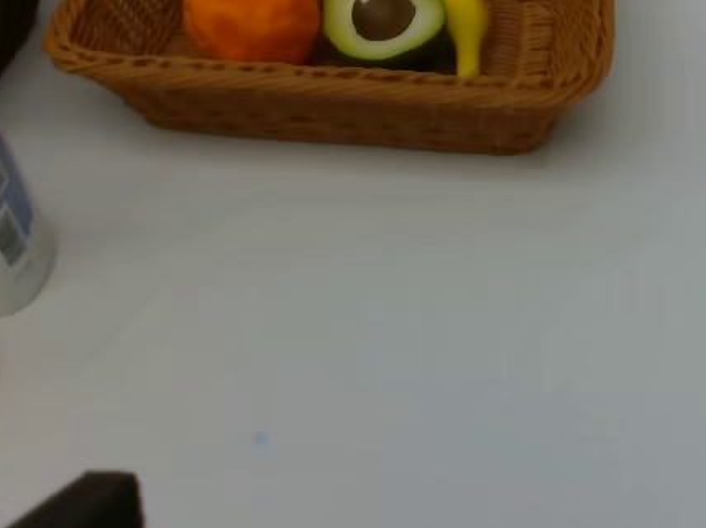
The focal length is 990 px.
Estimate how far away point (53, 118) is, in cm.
58.6
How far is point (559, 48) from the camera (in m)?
0.609
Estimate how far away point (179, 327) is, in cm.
47.8
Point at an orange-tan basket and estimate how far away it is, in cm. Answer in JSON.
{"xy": [537, 64], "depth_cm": 61.4}
